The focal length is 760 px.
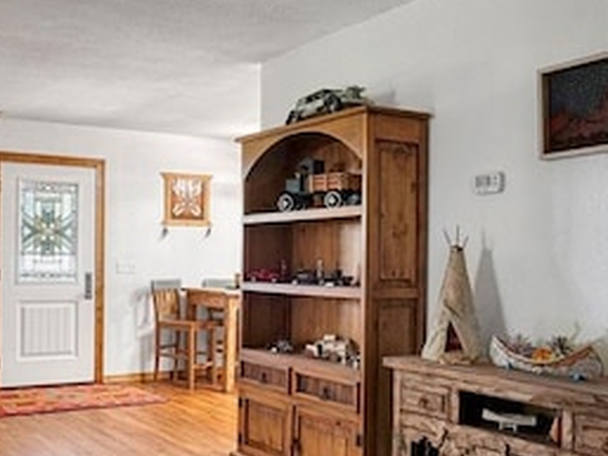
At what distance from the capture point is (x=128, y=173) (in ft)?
25.2

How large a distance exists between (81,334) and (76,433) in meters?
2.13

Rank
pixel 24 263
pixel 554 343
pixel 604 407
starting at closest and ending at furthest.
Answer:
pixel 604 407
pixel 554 343
pixel 24 263

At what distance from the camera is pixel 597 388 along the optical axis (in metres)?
2.86

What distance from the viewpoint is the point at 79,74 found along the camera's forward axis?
5350 millimetres

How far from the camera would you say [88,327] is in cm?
733

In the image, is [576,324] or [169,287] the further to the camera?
[169,287]

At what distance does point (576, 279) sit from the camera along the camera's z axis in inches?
133

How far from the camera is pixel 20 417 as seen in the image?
5.68 metres

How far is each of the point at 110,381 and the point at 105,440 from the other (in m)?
2.39

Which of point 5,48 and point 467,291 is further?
point 5,48

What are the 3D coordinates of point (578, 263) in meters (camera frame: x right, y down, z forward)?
(1.11, 0.16, 3.38)

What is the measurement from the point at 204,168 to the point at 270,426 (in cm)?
447

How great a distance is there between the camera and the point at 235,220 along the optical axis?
8567 millimetres

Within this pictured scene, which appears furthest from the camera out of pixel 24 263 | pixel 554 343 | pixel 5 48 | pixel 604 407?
pixel 24 263

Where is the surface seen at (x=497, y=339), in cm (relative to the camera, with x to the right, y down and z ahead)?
(81, 49, 343)

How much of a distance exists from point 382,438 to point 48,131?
15.9 ft

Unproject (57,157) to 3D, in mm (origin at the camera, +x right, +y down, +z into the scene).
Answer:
(-2430, -701, 7183)

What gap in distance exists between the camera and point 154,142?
25.9ft

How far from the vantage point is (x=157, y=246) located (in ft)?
25.9

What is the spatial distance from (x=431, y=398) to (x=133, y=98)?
12.6ft

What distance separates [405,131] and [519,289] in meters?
0.97

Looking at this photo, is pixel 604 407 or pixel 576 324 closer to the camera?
pixel 604 407
